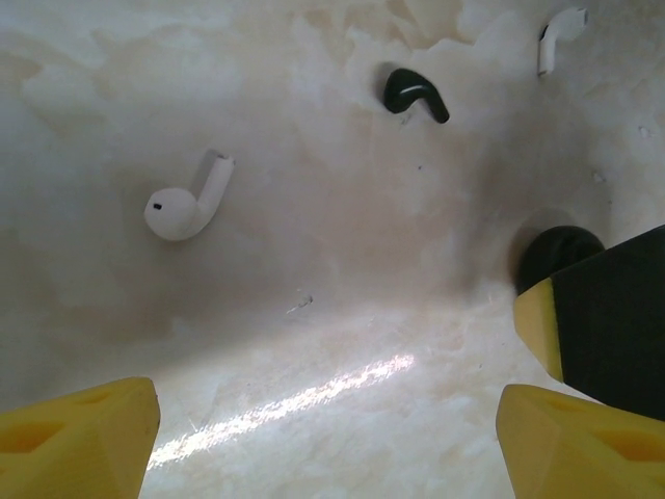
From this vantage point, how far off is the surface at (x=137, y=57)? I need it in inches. 4.8 inches, roughly.
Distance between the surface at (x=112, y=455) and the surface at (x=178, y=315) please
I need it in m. Roughly 0.060 meters.
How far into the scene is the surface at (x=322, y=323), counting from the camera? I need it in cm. The depth is 15.2 centimeters.
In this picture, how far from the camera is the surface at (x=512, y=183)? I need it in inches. 7.5 inches, roughly.
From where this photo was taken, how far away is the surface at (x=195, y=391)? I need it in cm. The surface at (x=195, y=391) sits about 13.3 centimeters away.
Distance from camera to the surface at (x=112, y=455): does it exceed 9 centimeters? No.
